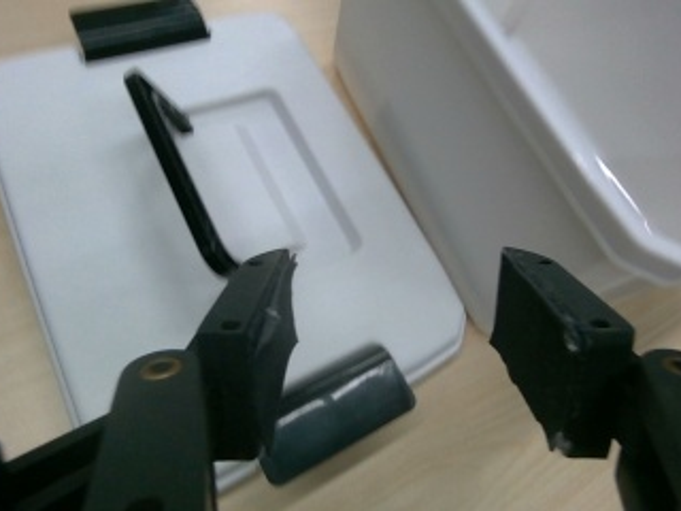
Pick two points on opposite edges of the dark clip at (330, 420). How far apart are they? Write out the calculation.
True size ≈ 3.1 cm
Endpoints: (307, 380), (346, 446)
Size in the image = sqrt((346 - 307)^2 + (446 - 380)^2) = 77 px
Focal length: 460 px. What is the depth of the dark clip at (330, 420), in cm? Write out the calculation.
Depth = focal length * true size / size in the image = 460 * 3.1 / 77 = 18.5 cm
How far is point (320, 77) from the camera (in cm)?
28.8
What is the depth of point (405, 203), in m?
0.270
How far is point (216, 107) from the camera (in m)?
0.269
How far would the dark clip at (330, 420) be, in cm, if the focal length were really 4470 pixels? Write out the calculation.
Depth = focal length * true size / size in the image = 4470 * 3.1 / 77 = 180.0 cm
